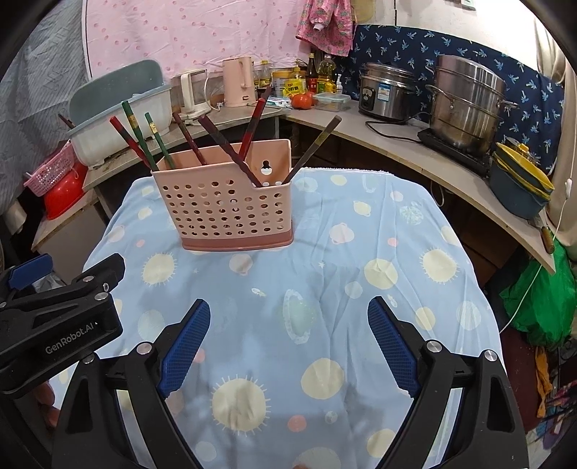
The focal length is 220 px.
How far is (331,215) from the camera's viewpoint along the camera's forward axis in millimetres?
386

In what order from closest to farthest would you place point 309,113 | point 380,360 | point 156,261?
1. point 380,360
2. point 156,261
3. point 309,113

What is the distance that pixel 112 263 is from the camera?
112 millimetres

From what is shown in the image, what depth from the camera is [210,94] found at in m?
0.863

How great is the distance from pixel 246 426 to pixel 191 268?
23.4 cm

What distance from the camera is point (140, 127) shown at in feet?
1.812

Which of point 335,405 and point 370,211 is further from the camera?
point 370,211

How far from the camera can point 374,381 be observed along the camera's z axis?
7.86 inches

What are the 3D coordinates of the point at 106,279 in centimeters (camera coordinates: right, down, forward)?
(-10.8, 2.1, 9.7)

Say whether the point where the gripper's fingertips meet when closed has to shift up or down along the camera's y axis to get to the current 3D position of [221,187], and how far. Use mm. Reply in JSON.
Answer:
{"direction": "up", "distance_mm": 105}

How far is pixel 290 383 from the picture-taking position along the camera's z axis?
20.6cm

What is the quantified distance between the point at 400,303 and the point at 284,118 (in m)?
0.826

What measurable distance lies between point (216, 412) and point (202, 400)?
2.1 cm

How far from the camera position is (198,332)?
0.292 feet

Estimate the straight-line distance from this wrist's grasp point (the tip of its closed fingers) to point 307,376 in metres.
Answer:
0.137

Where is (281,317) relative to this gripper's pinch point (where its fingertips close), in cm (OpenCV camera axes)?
(-1.2, 5.5, 13.4)

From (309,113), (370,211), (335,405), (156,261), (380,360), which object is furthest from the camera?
(309,113)

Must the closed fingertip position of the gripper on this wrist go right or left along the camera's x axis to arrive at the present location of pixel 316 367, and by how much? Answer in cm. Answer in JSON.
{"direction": "right", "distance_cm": 2.7}

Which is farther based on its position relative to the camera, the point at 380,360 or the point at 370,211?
the point at 370,211

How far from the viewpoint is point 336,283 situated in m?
0.293

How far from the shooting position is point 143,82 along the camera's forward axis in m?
0.568

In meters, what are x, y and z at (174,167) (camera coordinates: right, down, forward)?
(-0.173, -0.113, 0.289)

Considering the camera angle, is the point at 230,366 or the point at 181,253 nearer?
the point at 230,366

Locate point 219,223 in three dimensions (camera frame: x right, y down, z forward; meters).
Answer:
(-0.101, -0.027, 0.305)

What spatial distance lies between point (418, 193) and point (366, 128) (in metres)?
0.420

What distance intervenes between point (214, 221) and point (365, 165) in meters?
0.629

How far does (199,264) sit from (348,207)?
27.6 centimetres
